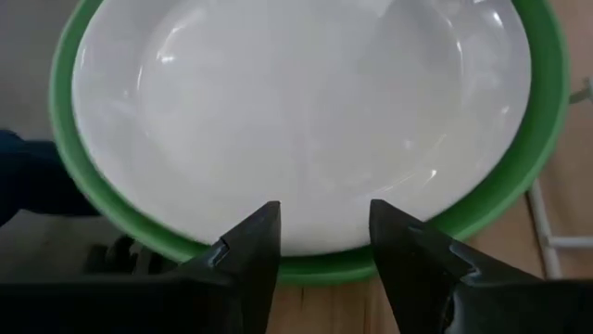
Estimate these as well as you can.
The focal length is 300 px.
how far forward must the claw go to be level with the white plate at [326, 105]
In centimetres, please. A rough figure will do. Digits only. 6
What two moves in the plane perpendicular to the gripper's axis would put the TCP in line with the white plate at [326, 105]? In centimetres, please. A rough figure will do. 1 to the right, 3 up
